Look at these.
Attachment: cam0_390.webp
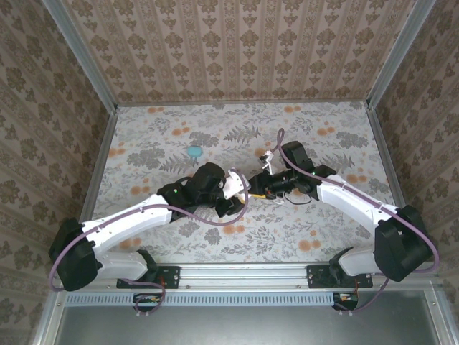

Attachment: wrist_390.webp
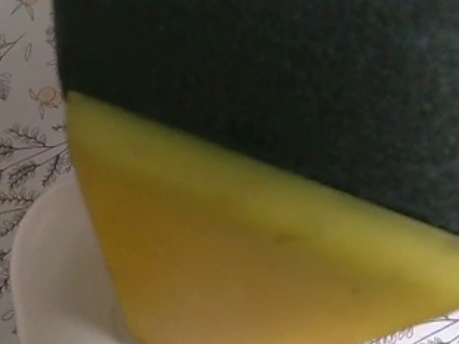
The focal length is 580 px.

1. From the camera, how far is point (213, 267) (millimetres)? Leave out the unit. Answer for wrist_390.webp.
49
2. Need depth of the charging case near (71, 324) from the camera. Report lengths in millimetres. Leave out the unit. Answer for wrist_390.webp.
70
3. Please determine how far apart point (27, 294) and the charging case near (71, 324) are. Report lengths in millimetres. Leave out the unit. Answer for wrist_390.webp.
7
